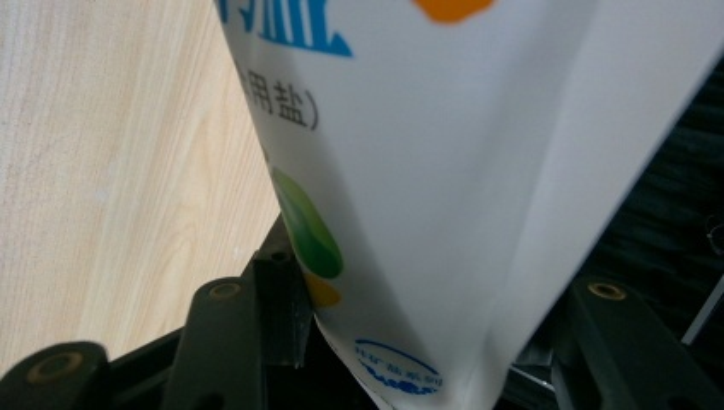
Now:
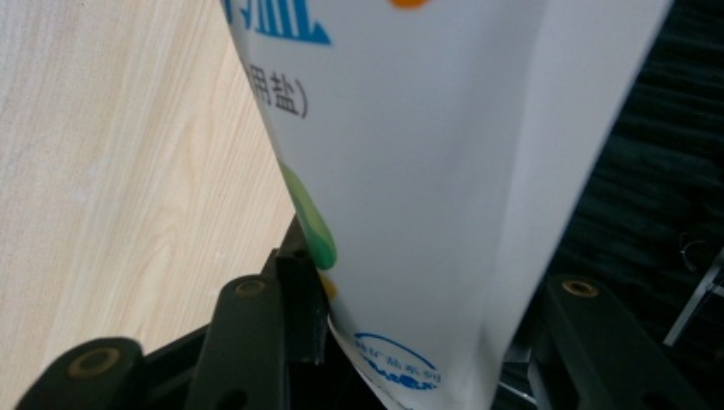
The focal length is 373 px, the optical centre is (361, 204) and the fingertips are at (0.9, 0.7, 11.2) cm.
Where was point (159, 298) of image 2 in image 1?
[181, 295]
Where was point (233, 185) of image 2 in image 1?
[249, 180]
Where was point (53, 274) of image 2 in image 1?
[78, 274]
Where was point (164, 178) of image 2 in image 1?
[182, 175]
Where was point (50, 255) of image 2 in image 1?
[73, 255]
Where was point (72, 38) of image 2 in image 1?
[85, 35]
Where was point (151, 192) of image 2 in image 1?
[169, 189]
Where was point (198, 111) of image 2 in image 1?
[213, 106]
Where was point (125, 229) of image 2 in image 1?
[145, 228]
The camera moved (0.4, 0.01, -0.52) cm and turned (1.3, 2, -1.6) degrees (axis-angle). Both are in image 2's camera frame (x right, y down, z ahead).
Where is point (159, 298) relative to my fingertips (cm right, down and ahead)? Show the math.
In image 1: (181, 295)
Lens distortion: small
Corrected for the turn = (181, 295) rotated by (-1.3, -2, 1.6) degrees = (161, 300)
Parallax in x = 161 - 159 = 2 px, too small to triangulate
Estimated depth ~ 27.4 cm
Right of the camera ~ -15.0 cm
Down from the camera ~ 6.9 cm
Offset = (right, down, depth) - fingertips = (-15.0, 6.9, 27.4) - (0.9, 0.7, 11.2) = (-15.9, 6.2, 16.2) cm
Between the fingers? no
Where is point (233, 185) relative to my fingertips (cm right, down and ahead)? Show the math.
In image 1: (249, 180)
Lens distortion: small
Corrected for the turn = (249, 180) rotated by (-1.3, -2, 1.6) degrees = (235, 185)
Parallax in x = 235 - 233 = 2 px, too small to triangulate
Estimated depth ~ 30.4 cm
Right of the camera = (x - centre x) * depth / focal length = (233 - 361) * 30.4 / 373 = -10.4 cm
Down from the camera = (y - centre y) * depth / focal length = (185 - 204) * 30.4 / 373 = -1.5 cm
Offset = (right, down, depth) - fingertips = (-10.4, -1.5, 30.4) - (0.9, 0.7, 11.2) = (-11.3, -2.2, 19.2) cm
Between the fingers? no
